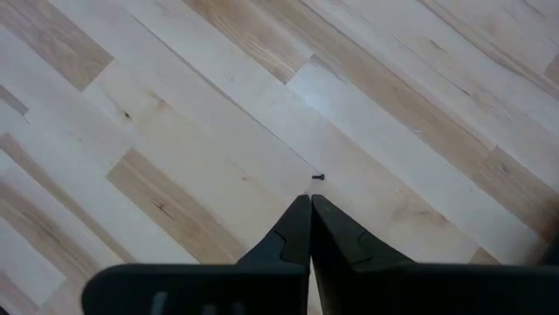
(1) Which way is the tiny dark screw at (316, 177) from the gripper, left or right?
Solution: Right.
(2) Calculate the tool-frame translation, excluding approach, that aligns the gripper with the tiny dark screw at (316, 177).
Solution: 1.8 cm right, 5.2 cm down.
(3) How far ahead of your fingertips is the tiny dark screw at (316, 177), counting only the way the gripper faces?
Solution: About 14.4 cm.
